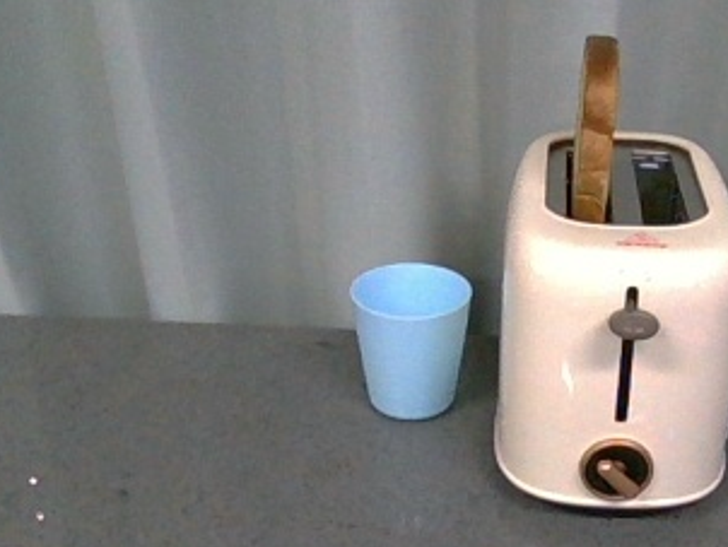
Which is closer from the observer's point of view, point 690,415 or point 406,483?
point 690,415

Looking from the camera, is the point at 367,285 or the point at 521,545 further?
the point at 367,285

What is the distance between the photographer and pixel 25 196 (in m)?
0.773

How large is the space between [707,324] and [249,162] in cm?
38.6

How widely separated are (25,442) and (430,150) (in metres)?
0.332

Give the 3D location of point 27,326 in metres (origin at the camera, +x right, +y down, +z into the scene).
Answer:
(-0.256, 0.043, 0.786)

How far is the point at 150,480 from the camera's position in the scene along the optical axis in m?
0.589

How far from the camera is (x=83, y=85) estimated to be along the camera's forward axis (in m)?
0.729

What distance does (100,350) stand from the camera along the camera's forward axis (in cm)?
74.4

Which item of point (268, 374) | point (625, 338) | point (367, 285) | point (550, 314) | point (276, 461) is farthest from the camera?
point (268, 374)

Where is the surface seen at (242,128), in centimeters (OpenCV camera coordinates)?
(-8.5, -10.2, 72.9)

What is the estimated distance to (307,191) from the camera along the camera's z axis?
736 millimetres

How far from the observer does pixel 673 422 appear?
0.492m

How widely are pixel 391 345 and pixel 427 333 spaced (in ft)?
0.080

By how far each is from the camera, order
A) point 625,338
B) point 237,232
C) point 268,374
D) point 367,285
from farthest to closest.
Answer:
point 237,232 > point 268,374 > point 367,285 > point 625,338

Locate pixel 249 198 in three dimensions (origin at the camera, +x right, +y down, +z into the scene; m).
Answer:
(-0.083, -0.054, 0.754)

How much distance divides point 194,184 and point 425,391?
0.239 metres

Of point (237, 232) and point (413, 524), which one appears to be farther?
point (237, 232)

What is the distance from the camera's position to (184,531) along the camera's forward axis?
544mm

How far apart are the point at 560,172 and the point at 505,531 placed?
0.219 metres

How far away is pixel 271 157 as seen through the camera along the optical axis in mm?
736

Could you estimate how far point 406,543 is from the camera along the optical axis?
20.62 inches

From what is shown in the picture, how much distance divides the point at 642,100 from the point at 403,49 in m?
0.166
